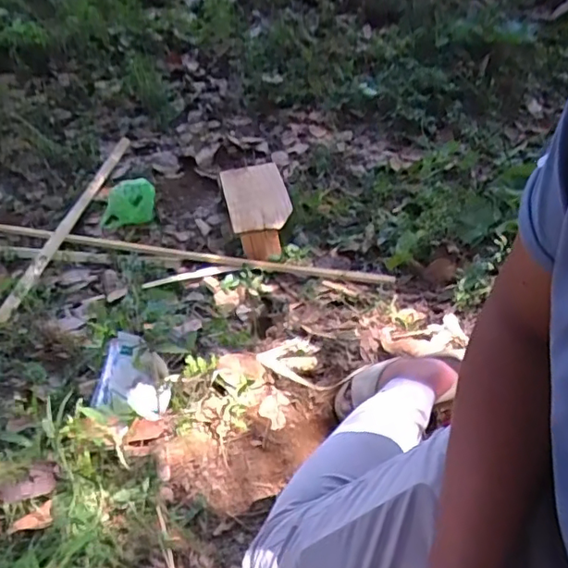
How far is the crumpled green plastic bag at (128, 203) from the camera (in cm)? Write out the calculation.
Endpoints: (102, 216), (154, 215)
Physical size ≈ 17.5 cm
Apparent size = √((154 - 102)² + (216 - 215)²) = 52 px
Focal length ≈ 560 px
Distance from the camera = focal length × physical size / apparent size = 560 × 17.5 / 52 = 188.5 cm
